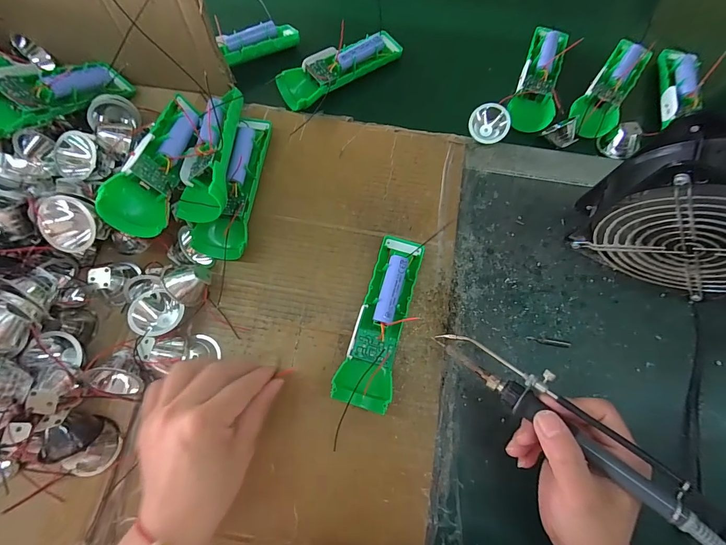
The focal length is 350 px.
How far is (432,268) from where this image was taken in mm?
351

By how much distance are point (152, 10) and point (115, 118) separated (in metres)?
0.12

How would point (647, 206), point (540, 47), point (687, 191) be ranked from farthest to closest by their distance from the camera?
point (540, 47) > point (647, 206) > point (687, 191)

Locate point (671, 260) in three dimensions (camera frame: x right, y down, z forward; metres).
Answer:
(0.262, -0.010, 0.292)

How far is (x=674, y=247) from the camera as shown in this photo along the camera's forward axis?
0.914 feet

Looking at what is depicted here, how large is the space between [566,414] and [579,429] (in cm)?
1.1

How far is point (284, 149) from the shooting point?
15.32 inches

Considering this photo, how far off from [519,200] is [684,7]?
609 mm

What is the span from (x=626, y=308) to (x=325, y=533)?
1.127 feet

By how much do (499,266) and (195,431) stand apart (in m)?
0.30

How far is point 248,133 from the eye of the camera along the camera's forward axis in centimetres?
35.4

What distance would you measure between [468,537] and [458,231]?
27.5 cm

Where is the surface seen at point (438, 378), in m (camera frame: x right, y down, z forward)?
(0.071, 0.099, 0.323)

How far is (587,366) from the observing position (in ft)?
1.08

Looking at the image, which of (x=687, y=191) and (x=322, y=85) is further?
(x=322, y=85)

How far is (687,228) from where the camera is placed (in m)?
0.25

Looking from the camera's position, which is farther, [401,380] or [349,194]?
[349,194]

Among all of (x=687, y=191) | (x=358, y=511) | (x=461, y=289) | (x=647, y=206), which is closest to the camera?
(x=687, y=191)

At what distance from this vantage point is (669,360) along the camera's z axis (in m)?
0.32

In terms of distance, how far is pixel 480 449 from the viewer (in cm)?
31.1

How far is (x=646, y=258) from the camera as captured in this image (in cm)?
30.8

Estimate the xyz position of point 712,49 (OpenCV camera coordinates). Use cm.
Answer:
(56.8, -36.2, 56.0)

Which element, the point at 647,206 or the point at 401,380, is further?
the point at 401,380
